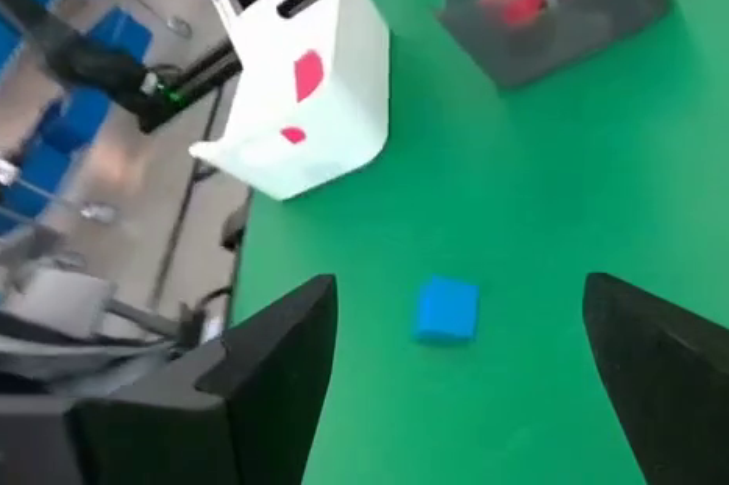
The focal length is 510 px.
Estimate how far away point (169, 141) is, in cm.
284.6
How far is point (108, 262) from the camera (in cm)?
254.9
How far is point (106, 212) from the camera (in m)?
2.763
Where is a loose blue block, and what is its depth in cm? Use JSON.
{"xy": [445, 311], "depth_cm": 26.2}
